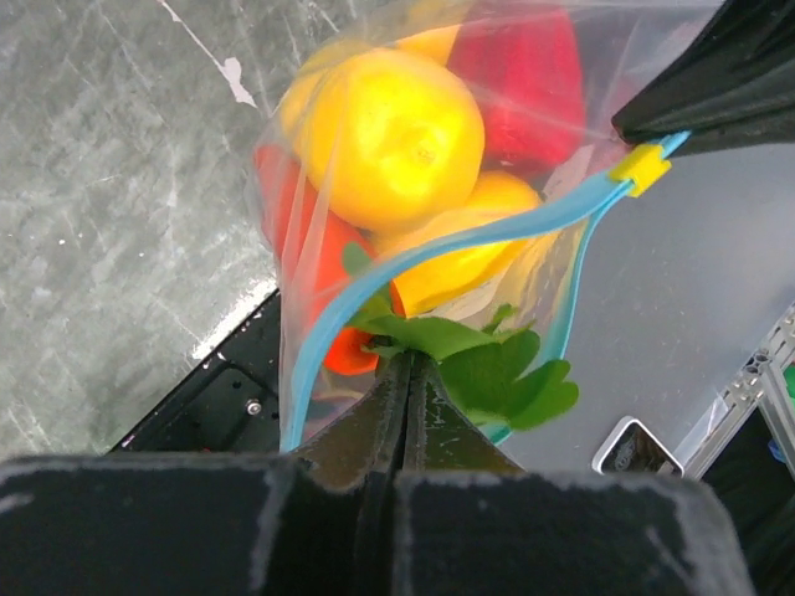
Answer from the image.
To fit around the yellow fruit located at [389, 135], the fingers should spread 7.2 cm.
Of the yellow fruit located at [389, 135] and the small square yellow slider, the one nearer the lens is the small square yellow slider.
